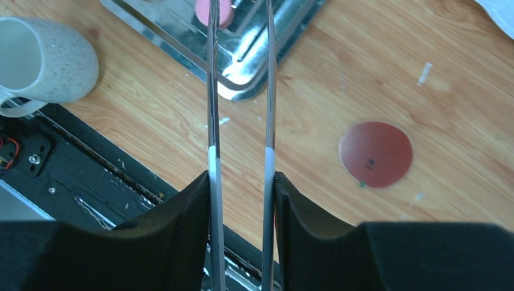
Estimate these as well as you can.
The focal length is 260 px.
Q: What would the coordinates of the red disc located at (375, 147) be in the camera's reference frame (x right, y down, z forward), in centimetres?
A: (14.5, 0.4, 31.1)
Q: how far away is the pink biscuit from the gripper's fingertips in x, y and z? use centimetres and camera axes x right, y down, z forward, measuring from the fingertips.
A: (-3.1, -16.4, 16.6)
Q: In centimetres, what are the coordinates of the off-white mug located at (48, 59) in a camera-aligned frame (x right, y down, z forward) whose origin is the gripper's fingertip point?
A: (-21.2, -10.9, 12.4)
